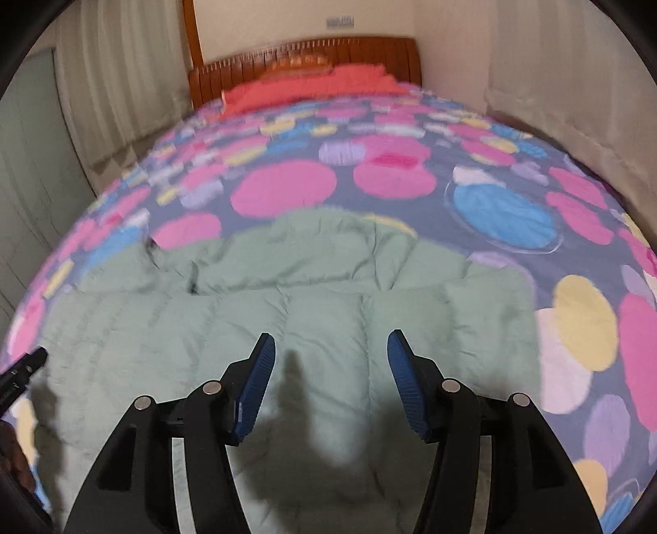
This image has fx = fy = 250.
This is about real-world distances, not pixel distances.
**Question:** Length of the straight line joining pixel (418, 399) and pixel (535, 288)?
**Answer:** About 19.0 cm

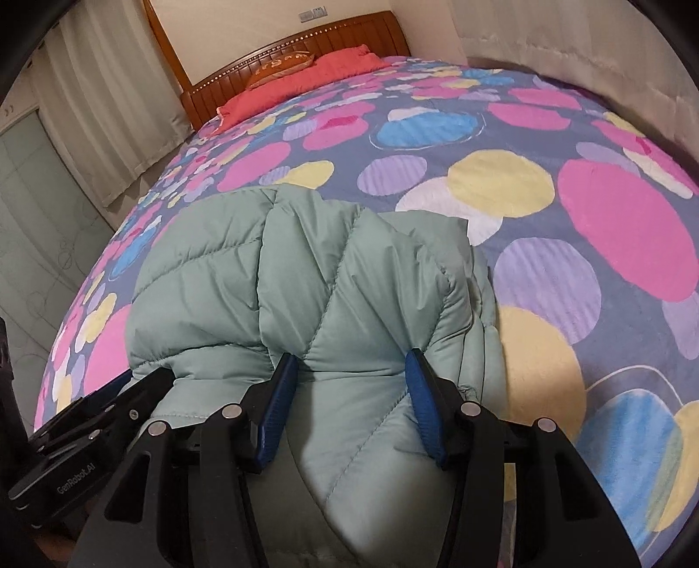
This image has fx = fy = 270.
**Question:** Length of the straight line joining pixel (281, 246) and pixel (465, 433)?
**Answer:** About 10.2 cm

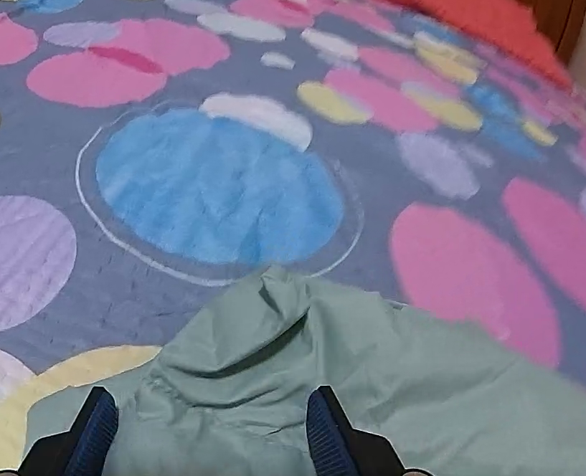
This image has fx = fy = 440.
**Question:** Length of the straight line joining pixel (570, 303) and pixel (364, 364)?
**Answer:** About 22.3 cm

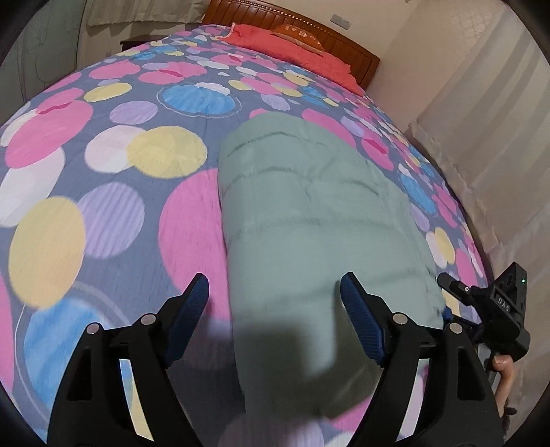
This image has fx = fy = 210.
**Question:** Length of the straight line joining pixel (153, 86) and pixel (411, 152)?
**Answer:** About 100.7 cm

